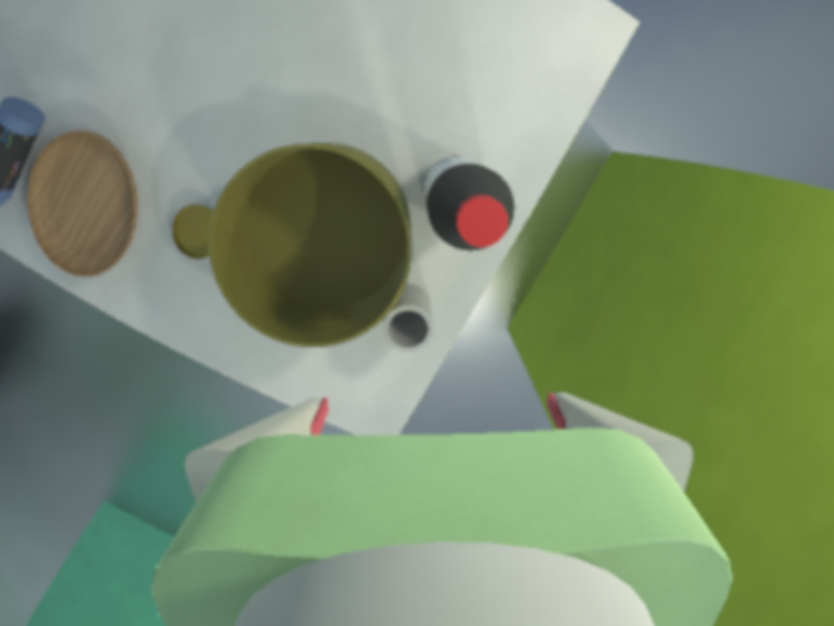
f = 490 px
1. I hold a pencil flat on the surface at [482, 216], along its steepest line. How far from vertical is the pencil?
90 degrees
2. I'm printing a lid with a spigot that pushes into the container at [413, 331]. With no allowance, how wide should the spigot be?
0.037 m
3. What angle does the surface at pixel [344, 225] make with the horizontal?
0 degrees
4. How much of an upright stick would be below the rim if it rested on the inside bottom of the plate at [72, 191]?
0.019 m
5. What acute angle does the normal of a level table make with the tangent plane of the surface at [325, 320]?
1 degree
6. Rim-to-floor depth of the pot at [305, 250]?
0.090 m
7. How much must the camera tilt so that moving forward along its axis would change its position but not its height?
69 degrees
